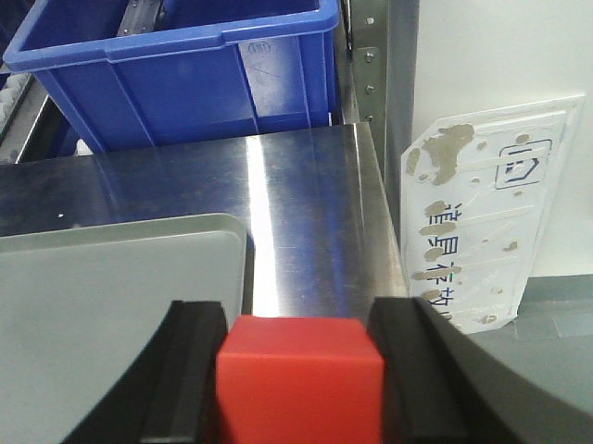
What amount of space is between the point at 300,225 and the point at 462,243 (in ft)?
2.112

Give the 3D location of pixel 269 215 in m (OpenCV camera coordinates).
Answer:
(-0.026, 0.010, 0.458)

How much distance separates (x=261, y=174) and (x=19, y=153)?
34.0 centimetres

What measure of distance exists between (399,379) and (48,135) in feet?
2.306

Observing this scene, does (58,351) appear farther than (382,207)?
No

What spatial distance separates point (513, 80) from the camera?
752mm

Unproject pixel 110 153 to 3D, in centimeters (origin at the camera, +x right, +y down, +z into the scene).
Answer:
(-22.9, -6.5, 57.5)

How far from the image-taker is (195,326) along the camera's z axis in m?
0.101

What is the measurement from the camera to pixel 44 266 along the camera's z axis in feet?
1.478

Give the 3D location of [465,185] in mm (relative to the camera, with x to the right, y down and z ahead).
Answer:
(321, -38, 877)

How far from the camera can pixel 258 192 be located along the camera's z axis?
484mm

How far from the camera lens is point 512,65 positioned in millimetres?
734

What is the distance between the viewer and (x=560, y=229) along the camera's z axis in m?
1.008

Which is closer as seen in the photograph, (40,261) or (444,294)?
(40,261)

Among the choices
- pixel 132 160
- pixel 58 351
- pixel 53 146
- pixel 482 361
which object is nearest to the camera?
pixel 482 361

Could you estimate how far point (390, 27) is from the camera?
0.624 meters

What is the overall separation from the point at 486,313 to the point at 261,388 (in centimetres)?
118.6

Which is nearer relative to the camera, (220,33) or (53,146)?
(220,33)

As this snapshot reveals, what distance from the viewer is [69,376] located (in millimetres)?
361

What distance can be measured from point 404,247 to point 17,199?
70.9 centimetres

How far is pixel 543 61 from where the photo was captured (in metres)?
0.732

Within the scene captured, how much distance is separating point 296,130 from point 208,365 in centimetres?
48.1

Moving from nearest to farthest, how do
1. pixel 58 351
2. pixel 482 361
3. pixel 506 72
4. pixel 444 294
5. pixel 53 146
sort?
pixel 482 361 → pixel 58 351 → pixel 53 146 → pixel 506 72 → pixel 444 294
